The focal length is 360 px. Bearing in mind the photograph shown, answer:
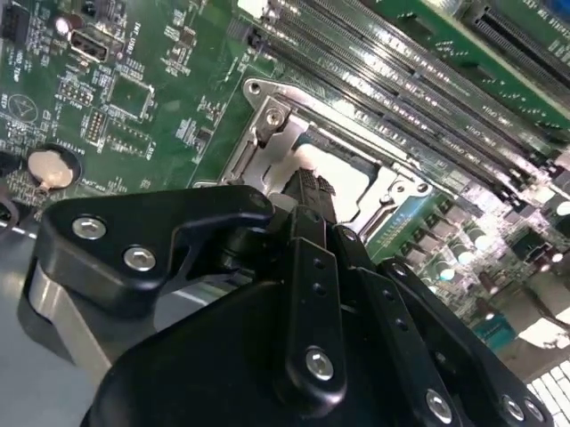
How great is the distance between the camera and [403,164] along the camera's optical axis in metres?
0.17

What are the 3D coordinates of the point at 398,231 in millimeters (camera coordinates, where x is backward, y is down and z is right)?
(-189, 11, 62)

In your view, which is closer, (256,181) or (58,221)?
(58,221)

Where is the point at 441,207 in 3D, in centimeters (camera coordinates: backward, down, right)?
(-18.0, -0.2, 8.1)

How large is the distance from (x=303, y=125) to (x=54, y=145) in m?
0.12

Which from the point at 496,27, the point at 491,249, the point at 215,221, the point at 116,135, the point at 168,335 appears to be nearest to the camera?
the point at 168,335

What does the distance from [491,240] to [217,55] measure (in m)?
0.17

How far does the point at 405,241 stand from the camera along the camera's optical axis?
0.631 feet

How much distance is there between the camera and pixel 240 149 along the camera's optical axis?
15.9cm

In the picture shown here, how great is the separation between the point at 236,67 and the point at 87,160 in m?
0.09

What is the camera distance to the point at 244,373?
6.2cm

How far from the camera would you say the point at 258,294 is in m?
0.08

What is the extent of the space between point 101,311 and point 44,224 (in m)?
0.02

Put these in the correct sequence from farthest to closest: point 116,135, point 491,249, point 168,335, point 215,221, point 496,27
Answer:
point 491,249 > point 116,135 > point 496,27 > point 215,221 > point 168,335

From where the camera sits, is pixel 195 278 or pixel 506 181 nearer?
pixel 195 278

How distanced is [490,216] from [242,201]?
144 mm

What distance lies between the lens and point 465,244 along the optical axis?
7.59 inches

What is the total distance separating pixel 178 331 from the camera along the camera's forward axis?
0.06 meters

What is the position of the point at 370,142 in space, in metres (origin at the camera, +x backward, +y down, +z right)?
(-0.161, -0.032, 0.039)

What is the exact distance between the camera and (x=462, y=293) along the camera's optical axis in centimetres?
21.3

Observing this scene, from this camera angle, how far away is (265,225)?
0.356 feet

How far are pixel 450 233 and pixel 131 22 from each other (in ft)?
0.59

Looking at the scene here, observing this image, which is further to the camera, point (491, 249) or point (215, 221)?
point (491, 249)
